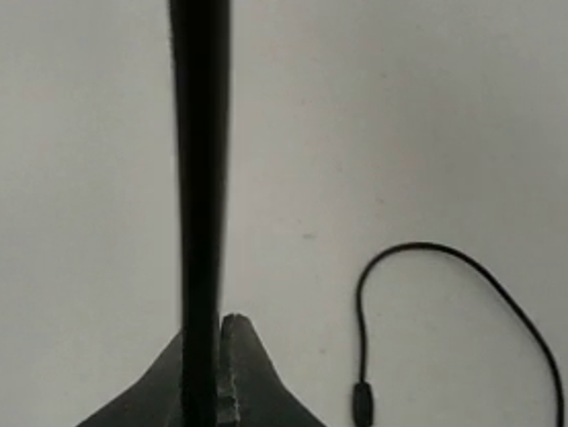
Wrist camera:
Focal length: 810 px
1. Depth-wise, which is further back, the spot at (302, 83) or the spot at (160, 372)?
A) the spot at (302, 83)
B) the spot at (160, 372)
A
2. Is the spot at (284, 91) more distant from the camera than 40 cm?
A) No
B) Yes
B
3. What depth does the camera see the spot at (265, 85) at?
A) 50 cm
B) 96 cm
C) 26 cm
D) 13 cm
A
